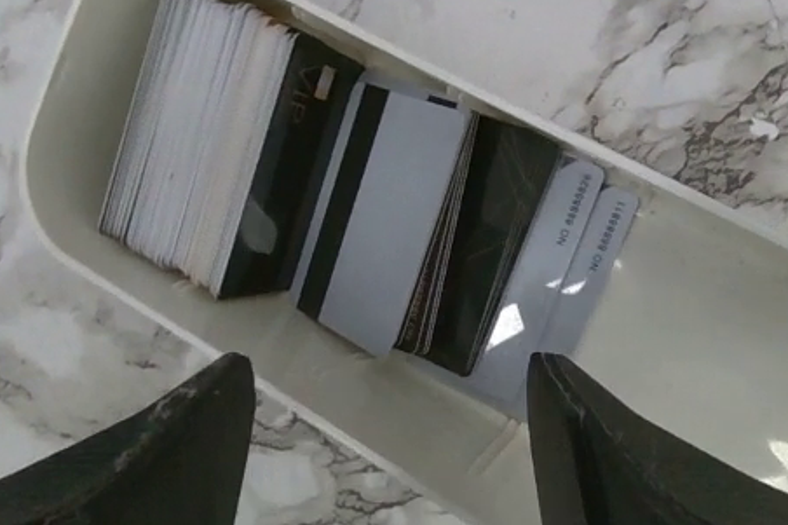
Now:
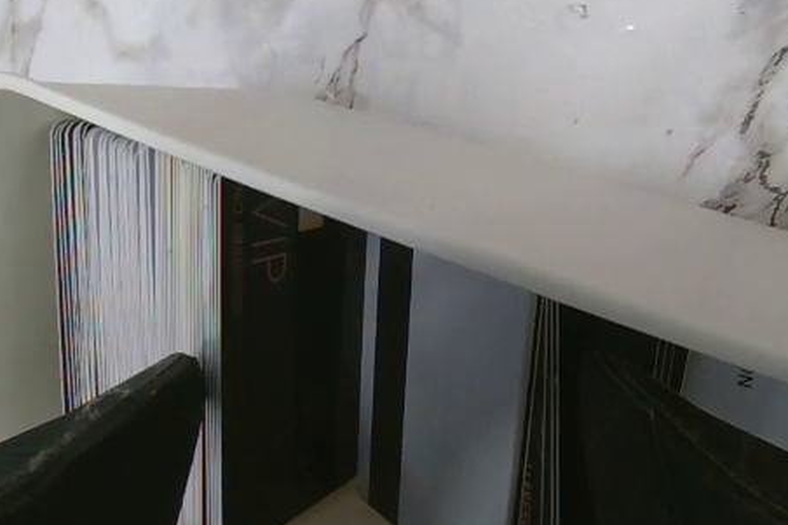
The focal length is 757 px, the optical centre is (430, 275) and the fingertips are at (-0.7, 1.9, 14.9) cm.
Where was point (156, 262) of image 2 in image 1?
[224, 87]
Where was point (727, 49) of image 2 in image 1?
[588, 54]
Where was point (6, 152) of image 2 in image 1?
out of view
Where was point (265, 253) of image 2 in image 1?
[297, 101]
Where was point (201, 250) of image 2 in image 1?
[261, 79]
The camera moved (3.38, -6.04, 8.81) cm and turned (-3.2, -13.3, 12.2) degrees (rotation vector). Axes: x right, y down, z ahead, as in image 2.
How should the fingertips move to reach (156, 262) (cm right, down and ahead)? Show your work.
Match in image 1: (224, 87)
Lens distortion: small
Without the rotation = (224, 87) rotated by (3.2, 13.3, -12.2) degrees = (364, 79)
Parallax in x = 364 - 156 = 208 px
Pixels from centre = 364 - 430 = -66 px
Depth = (focal length × move right - pixels from centre × move ahead) / parallax = (757 × 3.38 - (-66) × 8.81) / 208 = (2558.66 - (-581.46)) / 208 = 3140.12 / 208 = 15.1 cm
Right of the camera = (x - centre x) × depth / focal length = (156 - 430) × 15.1 / 757 = -5.5 cm
Down from the camera = (y - centre y) × depth / focal length = (262 - 275) × 15.1 / 757 = -0.3 cm
Offset = (right, down, depth) - fingertips = (-5.5, -0.3, 15.1) - (-0.7, 1.9, 14.9) = (-4.8, -2.2, 0.2) cm
Between the fingers? no
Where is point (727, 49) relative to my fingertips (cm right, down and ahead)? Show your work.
Match in image 1: (588, 54)
Lens distortion: small
Without the rotation = (588, 54) rotated by (3.2, 13.3, -12.2) degrees = (726, -62)
Parallax in y = -62 - 49 = -111 px
Pixels from centre = -62 - 275 = -337 px
Depth = (focal length × move down - pixels from centre × move ahead) / parallax = (757 × (-6.04) - (-337) × 8.81) / (-111) = (-4572.28 - (-2968.97)) / (-111) = -1603.31 / (-111) = 14.4 cm
Right of the camera = (x - centre x) × depth / focal length = (727 - 430) × 14.4 / 757 = 5.6 cm
Down from the camera = (y - centre y) × depth / focal length = (49 - 275) × 14.4 / 757 = -4.3 cm
Offset = (right, down, depth) - fingertips = (5.6, -4.3, 14.4) - (-0.7, 1.9, 14.9) = (6.3, -6.2, -0.5) cm
Between the fingers? no
